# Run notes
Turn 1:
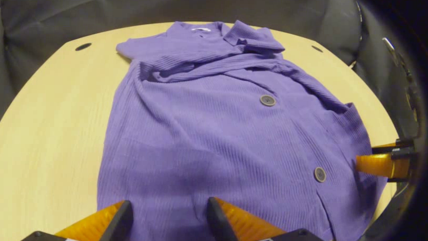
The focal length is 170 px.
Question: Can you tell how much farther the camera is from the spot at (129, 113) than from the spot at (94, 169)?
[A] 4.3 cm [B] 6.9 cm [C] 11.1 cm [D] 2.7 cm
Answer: [A]

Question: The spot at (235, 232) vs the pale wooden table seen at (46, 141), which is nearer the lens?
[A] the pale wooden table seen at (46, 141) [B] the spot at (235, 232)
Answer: [B]

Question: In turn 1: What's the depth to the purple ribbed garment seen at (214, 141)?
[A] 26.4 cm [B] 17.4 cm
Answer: [B]

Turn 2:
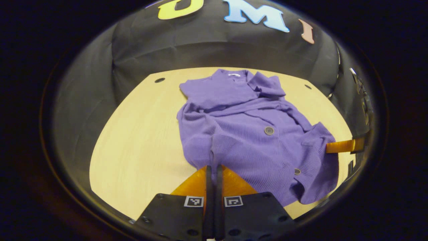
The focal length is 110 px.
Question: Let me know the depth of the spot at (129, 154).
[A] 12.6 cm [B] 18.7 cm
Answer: [B]

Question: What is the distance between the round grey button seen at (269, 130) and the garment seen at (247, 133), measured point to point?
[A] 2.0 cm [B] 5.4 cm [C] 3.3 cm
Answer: [B]

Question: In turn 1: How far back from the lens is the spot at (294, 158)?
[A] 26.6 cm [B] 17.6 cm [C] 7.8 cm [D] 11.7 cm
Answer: [B]

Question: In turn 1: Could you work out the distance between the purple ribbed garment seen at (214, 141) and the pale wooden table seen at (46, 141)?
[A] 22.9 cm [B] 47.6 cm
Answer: [A]

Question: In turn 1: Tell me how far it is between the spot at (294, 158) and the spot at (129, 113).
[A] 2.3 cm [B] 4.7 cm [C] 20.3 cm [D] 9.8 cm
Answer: [C]

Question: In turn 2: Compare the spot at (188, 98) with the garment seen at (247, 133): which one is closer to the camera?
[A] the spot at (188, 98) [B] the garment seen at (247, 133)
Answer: [B]

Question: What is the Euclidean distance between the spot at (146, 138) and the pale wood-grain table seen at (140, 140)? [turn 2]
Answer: 1.8 cm.

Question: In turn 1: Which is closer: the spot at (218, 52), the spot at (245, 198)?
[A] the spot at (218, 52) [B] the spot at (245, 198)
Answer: [B]

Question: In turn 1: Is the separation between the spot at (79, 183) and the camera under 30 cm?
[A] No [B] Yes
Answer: [B]

